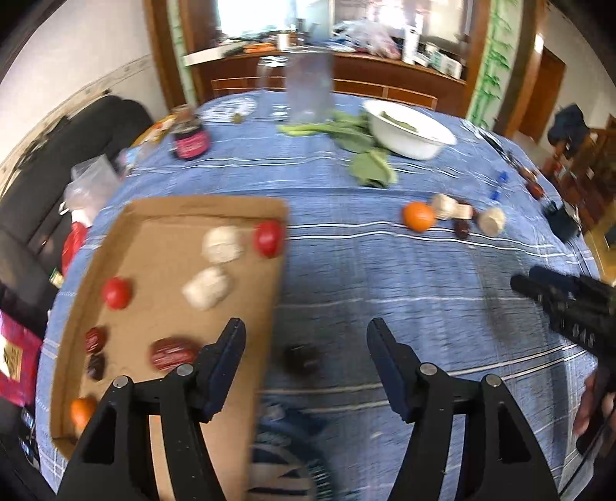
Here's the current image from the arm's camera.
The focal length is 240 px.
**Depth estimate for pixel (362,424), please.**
roughly 5.4 in

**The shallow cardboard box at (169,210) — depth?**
roughly 8.9 in

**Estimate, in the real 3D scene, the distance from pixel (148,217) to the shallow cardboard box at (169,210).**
roughly 1.7 in

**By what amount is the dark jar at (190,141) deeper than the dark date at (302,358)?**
roughly 5.7 in

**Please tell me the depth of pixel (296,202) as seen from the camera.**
roughly 10.2 in

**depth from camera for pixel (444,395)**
roughly 2.2 in

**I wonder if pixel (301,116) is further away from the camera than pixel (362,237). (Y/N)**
Y

